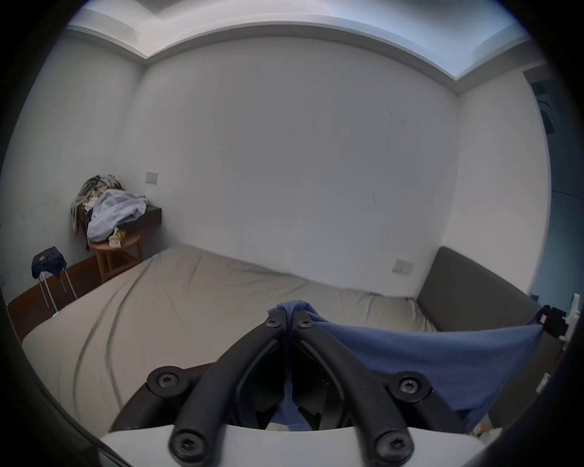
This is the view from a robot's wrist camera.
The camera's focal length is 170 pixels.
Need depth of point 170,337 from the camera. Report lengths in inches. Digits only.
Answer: 18.9
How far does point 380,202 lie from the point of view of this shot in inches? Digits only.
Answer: 40.2
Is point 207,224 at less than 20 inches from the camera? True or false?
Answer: False.
